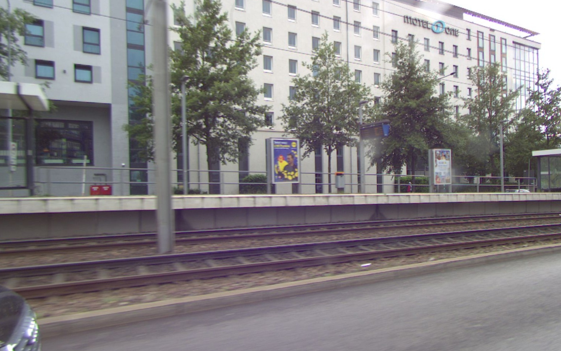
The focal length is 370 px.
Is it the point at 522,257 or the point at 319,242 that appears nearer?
the point at 522,257

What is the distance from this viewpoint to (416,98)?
31826 millimetres

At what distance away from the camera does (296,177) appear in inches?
643

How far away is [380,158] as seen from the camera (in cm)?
3822

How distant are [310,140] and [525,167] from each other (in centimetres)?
2860

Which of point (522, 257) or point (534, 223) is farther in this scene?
point (534, 223)

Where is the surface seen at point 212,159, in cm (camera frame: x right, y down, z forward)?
(-532, -119, 2964)

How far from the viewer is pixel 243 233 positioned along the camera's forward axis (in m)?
10.5

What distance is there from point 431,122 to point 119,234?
93.1 feet

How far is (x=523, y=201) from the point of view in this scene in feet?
68.0

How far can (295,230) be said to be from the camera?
36.6 feet

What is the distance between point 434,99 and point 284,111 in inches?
563

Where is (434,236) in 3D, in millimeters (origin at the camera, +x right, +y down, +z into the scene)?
(4489, 1702, 10686)

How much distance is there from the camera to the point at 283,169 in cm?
1614

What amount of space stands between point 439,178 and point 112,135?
24.5 m

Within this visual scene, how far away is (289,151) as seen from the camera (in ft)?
53.4

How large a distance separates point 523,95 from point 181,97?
1814 inches

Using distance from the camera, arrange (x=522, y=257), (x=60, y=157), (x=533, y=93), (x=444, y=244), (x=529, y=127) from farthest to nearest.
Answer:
(x=533, y=93) → (x=529, y=127) → (x=60, y=157) → (x=444, y=244) → (x=522, y=257)

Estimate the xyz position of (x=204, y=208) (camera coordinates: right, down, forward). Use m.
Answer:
(-2.57, 1.10, 12.93)

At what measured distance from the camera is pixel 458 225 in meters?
13.2

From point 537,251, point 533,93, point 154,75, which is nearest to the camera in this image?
point 537,251

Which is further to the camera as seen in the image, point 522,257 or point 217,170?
point 217,170

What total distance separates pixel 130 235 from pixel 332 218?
7.80m
